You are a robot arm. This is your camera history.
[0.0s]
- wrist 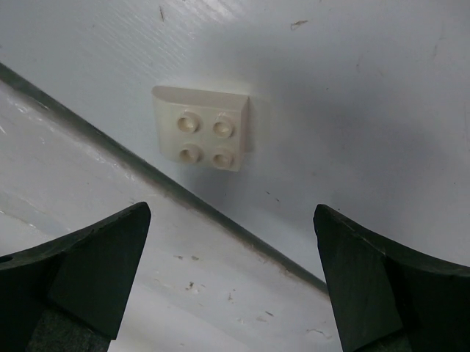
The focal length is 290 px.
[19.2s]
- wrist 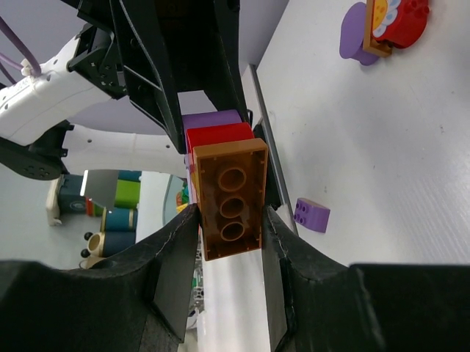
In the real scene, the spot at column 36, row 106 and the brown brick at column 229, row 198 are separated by 32.6 centimeters, point to point.
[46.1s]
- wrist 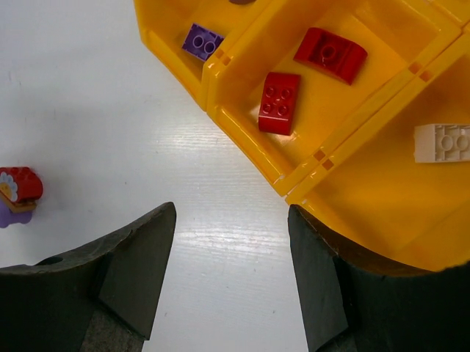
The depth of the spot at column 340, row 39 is 26.3 centimeters.
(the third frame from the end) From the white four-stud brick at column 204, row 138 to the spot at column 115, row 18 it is 6.7 centimeters.
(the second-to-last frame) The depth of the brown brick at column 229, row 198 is 13.5 centimeters.
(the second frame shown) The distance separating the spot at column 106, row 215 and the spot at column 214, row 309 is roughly 196.6 centimeters.
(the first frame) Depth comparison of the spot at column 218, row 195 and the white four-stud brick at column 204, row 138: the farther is the spot at column 218, row 195.
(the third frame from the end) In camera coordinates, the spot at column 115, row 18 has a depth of 12.9 centimeters.
